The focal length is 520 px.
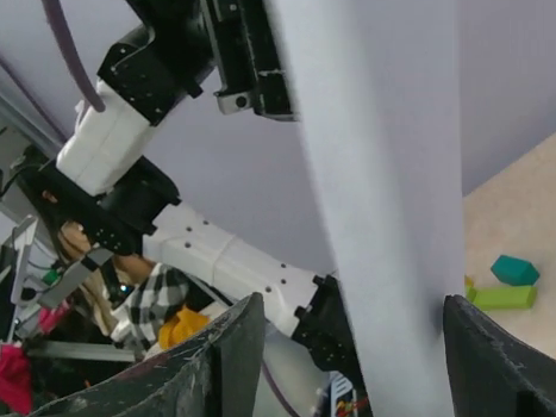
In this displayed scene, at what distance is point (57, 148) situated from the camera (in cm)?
83.4

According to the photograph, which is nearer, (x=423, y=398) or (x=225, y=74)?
(x=423, y=398)

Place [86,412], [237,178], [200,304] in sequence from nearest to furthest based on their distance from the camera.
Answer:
[86,412], [237,178], [200,304]

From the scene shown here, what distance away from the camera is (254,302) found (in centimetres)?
13.9

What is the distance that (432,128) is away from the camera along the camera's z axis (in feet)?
0.468

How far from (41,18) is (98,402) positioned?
2.668 ft

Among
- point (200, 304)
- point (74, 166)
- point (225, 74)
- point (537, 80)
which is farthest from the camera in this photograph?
point (200, 304)

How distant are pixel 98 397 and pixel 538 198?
0.686 metres

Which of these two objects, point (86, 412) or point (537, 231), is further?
point (537, 231)

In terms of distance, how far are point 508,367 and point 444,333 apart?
0.183 feet

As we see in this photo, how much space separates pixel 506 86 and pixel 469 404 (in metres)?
0.752

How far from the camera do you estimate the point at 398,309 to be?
13.1cm

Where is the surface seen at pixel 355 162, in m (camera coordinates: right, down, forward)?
(0.019, -0.011, 0.125)

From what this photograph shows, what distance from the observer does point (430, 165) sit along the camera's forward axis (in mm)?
141

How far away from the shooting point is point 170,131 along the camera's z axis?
2.778 ft

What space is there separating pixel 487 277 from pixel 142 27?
477 millimetres

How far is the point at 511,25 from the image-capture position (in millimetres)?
715

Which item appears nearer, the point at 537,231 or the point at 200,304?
the point at 537,231

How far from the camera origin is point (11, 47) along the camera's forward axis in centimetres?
80.2

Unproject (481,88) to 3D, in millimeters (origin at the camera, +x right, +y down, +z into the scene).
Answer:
(312, -184, 758)

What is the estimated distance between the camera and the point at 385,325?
5.25 inches

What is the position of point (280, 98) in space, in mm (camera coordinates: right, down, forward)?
(2, -57, 273)

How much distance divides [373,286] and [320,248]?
31.08 inches
